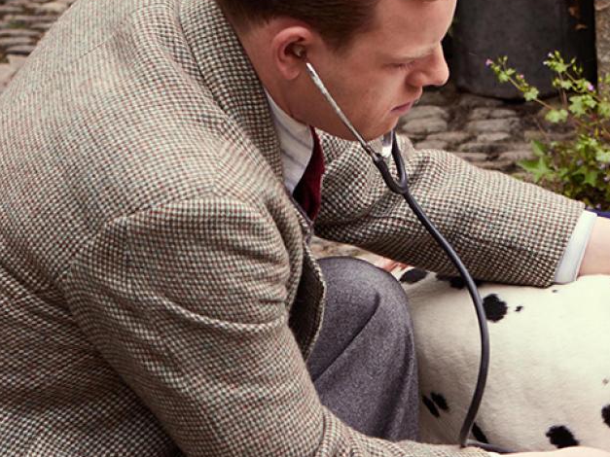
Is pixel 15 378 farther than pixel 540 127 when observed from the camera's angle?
No

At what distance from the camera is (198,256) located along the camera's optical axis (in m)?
2.40

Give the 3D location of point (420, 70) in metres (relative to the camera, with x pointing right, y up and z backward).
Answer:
(0.16, 0.22, -2.64)

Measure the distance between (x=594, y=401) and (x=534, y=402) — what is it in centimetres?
10

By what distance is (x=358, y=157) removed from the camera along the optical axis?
303 centimetres

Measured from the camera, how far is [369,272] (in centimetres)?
299

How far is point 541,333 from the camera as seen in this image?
2.88m

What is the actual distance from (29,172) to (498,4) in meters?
4.01

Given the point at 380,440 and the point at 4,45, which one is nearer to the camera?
the point at 380,440

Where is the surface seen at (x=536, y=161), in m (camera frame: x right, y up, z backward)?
(0.70, 0.20, -5.71)

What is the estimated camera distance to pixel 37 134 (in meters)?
2.51

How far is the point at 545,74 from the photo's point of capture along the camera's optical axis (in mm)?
6381

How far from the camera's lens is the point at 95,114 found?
2482 mm

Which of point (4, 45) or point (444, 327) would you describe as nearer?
point (444, 327)

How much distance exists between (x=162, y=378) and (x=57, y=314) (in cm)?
16

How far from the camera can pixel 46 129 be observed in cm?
251

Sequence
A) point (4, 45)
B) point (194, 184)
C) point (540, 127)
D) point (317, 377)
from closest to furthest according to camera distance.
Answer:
point (194, 184), point (317, 377), point (540, 127), point (4, 45)

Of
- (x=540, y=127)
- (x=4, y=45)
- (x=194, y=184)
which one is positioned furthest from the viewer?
(x=4, y=45)

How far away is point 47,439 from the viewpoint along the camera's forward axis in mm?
2551

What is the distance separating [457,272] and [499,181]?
18 centimetres

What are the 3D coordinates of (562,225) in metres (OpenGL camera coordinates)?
(0.42, 0.00, -3.04)

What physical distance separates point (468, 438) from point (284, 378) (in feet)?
1.76

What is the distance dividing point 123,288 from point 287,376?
10.1 inches
